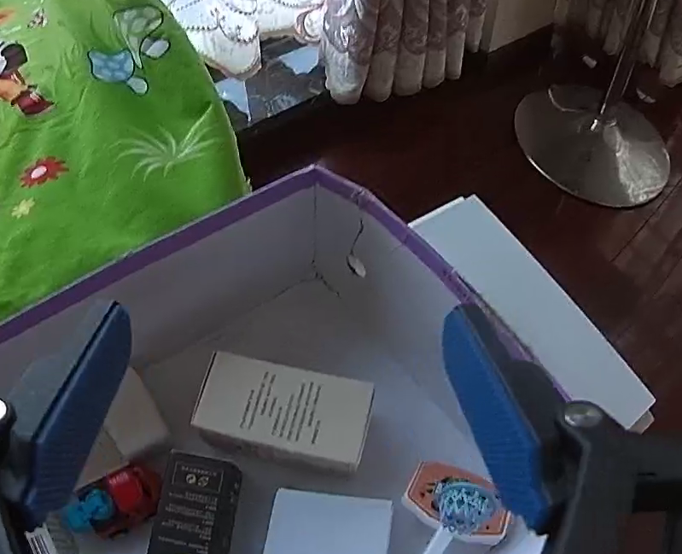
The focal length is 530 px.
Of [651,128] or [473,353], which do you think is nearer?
[473,353]

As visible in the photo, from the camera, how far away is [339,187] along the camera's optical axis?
0.296m

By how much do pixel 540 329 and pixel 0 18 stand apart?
1.998 feet

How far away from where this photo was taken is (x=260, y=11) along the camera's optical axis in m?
1.001

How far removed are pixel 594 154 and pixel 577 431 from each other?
1243 mm

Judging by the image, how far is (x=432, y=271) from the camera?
0.901 ft

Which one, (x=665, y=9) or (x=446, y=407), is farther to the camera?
(x=665, y=9)

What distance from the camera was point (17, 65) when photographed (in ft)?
1.247

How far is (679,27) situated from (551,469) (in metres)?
1.498

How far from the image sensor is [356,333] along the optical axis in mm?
369

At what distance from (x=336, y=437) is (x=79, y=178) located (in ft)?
0.736

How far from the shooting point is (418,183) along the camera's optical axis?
43.94 inches

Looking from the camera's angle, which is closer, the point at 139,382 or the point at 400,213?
the point at 139,382

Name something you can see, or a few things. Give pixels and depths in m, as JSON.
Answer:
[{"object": "purple box", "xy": [195, 233], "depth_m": 0.279}]

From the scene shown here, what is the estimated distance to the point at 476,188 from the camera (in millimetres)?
1113

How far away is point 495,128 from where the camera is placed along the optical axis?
4.002 ft

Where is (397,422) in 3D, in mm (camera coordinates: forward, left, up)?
(335, -38, -96)

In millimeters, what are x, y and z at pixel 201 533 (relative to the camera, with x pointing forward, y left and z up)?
(257, 71, -144)
